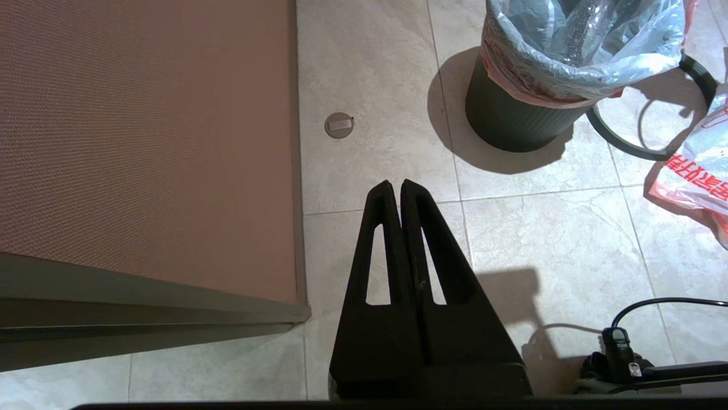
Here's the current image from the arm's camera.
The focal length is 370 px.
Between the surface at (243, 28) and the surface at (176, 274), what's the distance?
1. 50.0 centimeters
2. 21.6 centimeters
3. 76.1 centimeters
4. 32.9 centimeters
4
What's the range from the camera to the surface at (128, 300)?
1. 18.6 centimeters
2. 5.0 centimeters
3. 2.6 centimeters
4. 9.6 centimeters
1
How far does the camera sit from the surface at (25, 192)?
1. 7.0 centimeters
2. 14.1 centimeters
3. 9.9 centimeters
2
